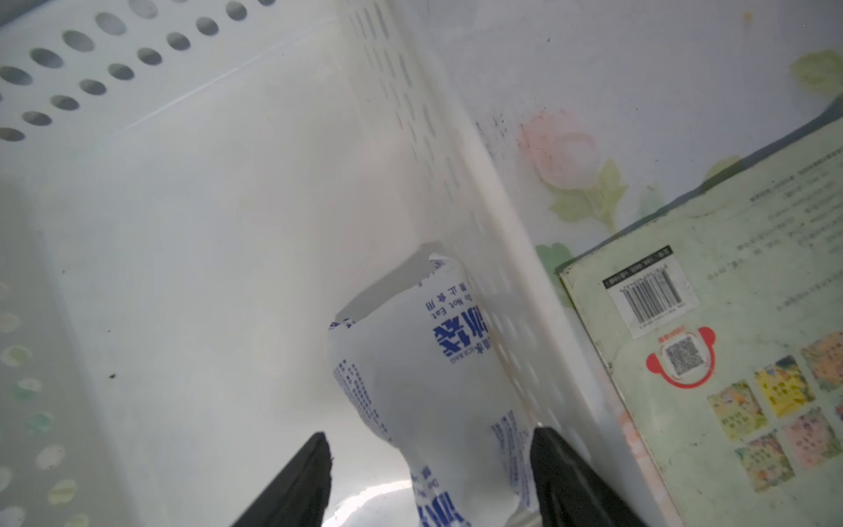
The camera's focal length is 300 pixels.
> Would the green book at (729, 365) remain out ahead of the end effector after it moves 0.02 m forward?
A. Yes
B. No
A
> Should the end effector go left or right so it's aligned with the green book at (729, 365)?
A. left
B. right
B
